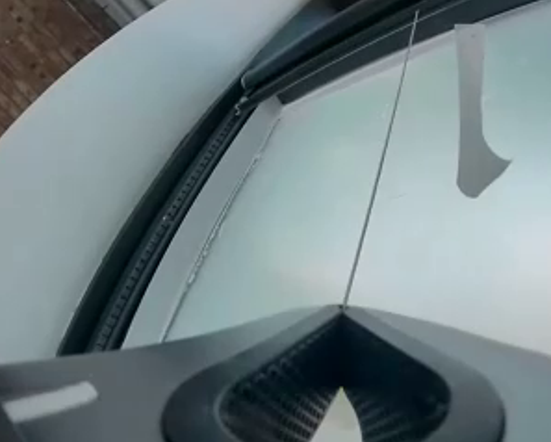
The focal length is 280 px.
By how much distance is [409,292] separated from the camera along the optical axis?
0.184 m

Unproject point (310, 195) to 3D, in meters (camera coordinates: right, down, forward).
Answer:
(0.041, -0.030, 0.334)

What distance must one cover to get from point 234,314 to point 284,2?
894mm

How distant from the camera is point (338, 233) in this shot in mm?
267

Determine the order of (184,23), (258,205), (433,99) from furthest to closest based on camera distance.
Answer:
(184,23) → (258,205) → (433,99)

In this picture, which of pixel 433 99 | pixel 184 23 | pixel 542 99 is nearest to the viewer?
pixel 542 99

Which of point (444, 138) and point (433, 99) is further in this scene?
point (433, 99)

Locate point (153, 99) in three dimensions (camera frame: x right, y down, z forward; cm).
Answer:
(-24.1, -21.9, 49.9)

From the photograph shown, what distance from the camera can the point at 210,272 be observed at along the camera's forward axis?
41.3cm

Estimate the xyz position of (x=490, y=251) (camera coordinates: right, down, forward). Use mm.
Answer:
(138, 26, 150)

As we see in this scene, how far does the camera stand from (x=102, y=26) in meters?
1.330

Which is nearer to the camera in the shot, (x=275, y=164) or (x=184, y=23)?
(x=275, y=164)

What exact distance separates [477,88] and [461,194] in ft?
0.448

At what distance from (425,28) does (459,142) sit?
243mm

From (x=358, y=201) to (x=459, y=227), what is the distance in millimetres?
108

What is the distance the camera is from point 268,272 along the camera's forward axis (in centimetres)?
31.5

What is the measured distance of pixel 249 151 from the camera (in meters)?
0.532

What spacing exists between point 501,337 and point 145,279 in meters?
0.419

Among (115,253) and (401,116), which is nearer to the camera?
(401,116)

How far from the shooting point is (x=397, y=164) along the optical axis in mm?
252

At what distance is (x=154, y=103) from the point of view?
0.501 meters

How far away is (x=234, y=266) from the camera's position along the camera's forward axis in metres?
0.374

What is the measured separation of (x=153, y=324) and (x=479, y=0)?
646 mm
